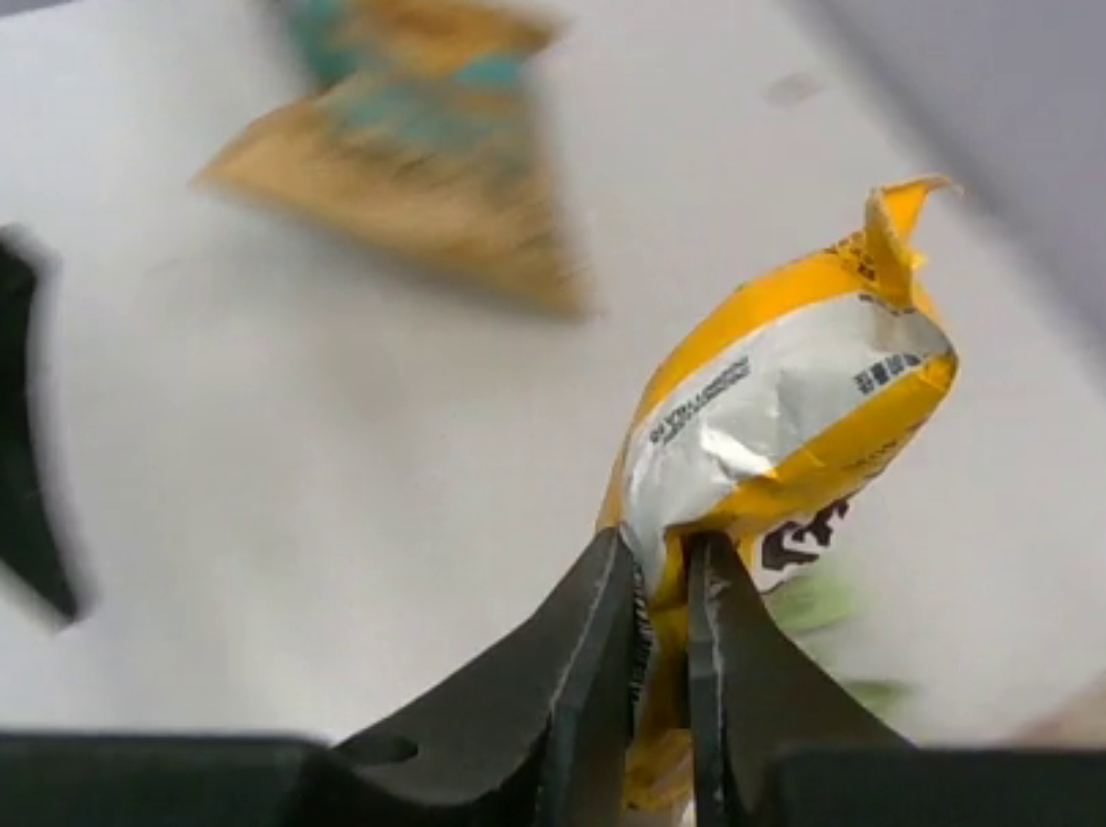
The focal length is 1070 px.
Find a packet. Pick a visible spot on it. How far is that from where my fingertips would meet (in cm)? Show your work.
Where the fingertips would meet: pixel (665, 558), depth ≈ 14.9 cm
Packet: pixel (815, 369), depth ≈ 12.9 cm
Ahead = object depth - fingertip depth = 12.9 - 14.9 = -2.0 cm
Right of the fingertips ≈ 1.9 cm
Down from the fingertips ≈ -2.5 cm
Distance = sqrt(ahead^2 + right^2 + down^2) = sqrt((-2.0)^2 + 1.9^2 + (-2.5)^2) = 3.7 cm
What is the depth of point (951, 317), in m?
0.696
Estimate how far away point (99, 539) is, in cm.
55.3
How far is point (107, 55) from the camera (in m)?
0.715
